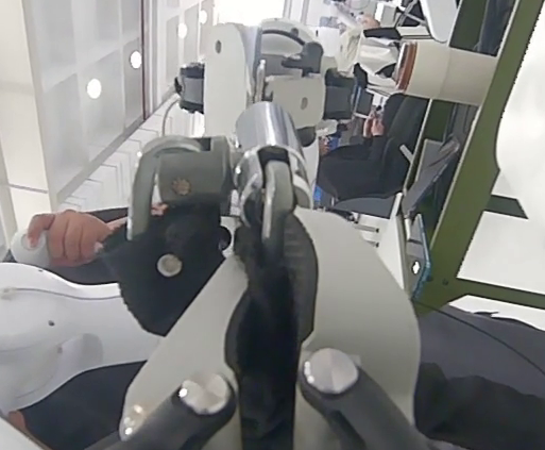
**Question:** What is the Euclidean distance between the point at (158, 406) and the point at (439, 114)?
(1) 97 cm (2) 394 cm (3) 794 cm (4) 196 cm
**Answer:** (1)

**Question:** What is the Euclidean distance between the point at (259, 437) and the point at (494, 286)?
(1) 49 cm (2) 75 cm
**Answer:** (2)

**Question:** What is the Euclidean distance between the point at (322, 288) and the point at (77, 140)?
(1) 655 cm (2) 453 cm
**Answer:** (1)

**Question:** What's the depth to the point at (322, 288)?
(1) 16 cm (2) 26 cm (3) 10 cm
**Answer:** (3)

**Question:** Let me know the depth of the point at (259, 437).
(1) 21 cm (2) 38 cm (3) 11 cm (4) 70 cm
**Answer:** (3)

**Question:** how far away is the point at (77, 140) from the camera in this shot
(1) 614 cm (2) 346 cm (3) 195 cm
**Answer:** (1)

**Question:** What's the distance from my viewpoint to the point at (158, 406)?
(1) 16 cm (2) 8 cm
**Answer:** (2)

